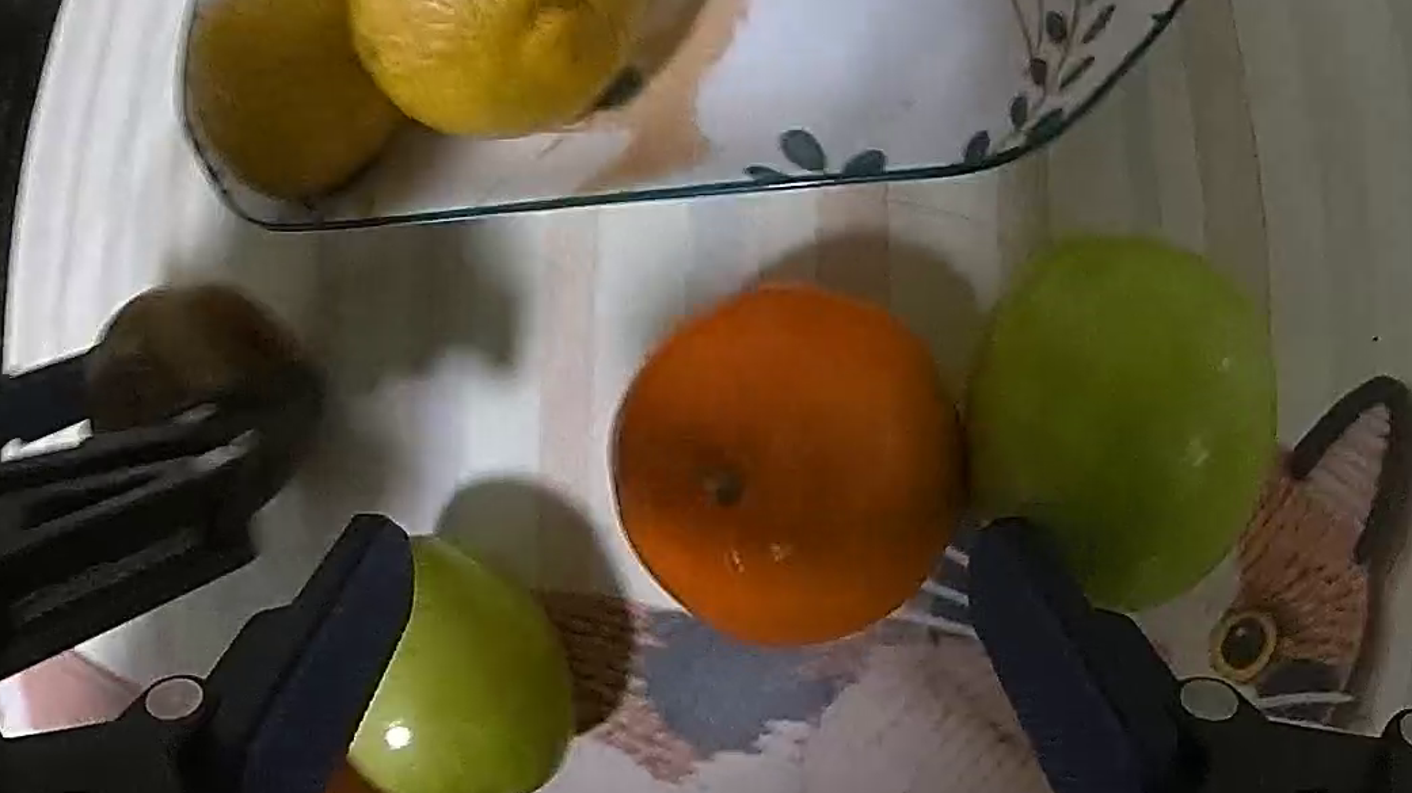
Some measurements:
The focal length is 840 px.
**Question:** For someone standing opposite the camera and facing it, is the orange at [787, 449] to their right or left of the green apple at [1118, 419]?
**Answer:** Right

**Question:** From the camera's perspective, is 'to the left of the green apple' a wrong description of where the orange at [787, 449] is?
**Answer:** No

